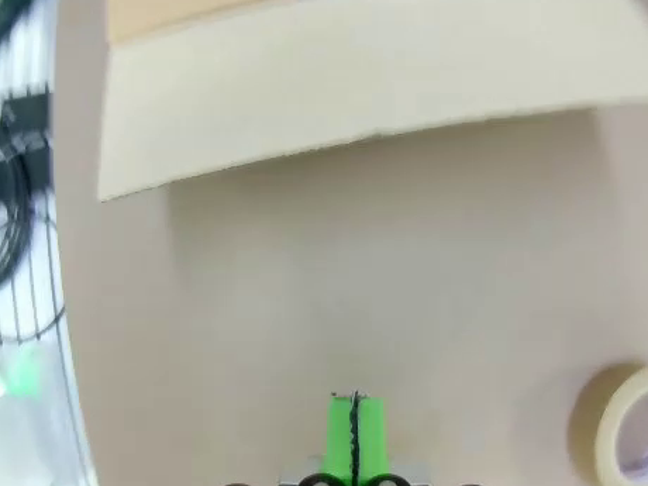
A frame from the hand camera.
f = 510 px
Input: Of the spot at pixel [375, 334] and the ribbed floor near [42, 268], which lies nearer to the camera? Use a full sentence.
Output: Of the spot at pixel [375, 334] and the ribbed floor near [42, 268], nearest the camera position is the spot at pixel [375, 334].
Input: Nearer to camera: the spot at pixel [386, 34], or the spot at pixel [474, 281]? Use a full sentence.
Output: Looking at the spot at pixel [386, 34] and the spot at pixel [474, 281], what sits nearer the lens is the spot at pixel [386, 34].
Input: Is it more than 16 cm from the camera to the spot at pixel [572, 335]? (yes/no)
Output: yes
